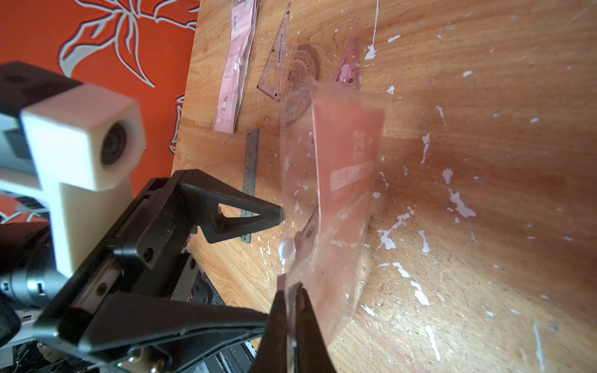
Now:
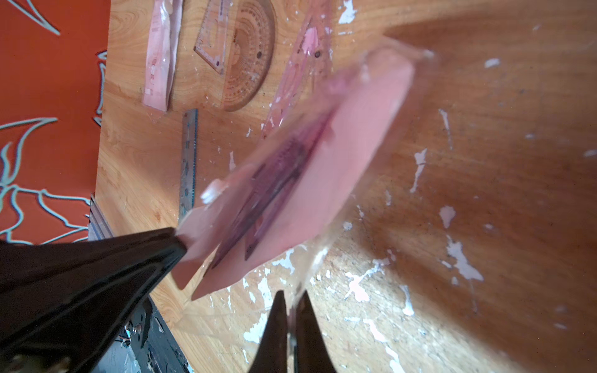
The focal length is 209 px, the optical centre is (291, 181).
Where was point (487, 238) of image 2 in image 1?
[476, 186]
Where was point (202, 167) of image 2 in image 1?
[262, 170]
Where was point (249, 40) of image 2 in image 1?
[300, 77]
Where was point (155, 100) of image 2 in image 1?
[224, 126]
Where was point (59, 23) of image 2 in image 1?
[155, 79]
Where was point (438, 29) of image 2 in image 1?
[432, 56]
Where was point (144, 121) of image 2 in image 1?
[213, 143]
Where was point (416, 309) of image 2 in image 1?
[431, 246]
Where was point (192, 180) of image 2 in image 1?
[252, 181]
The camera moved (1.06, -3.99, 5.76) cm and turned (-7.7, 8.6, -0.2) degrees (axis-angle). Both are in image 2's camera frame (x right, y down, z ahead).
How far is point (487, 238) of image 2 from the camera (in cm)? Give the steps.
Match in image 1: (476, 186)
Lens distortion: small
With the camera's turn undone = (476, 186) rotated by (7.7, -8.6, 0.2) degrees = (427, 159)
Shift in y = 159 - 238 = -79 px
Pixels from centre = 159 - 181 = -22 px
Depth = (focal length · move down - pixels from centre · move ahead) / shift = (209 · (-3.99) - (-22) · 5.76) / (-79) = (-833.91 - (-126.72)) / (-79) = -707.19 / (-79) = 9.0 cm
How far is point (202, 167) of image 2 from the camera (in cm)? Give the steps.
Match in image 1: (262, 170)
Lens distortion: small
With the camera's turn undone = (262, 170) rotated by (7.7, -8.6, 0.2) degrees = (228, 140)
Shift in y = 140 - 167 = -27 px
Pixels from centre = 140 - 181 = -41 px
Depth = (focal length · move down - pixels from centre · move ahead) / shift = (209 · (-3.99) - (-41) · 5.76) / (-27) = (-833.91 - (-236.16)) / (-27) = -597.75 / (-27) = 22.1 cm
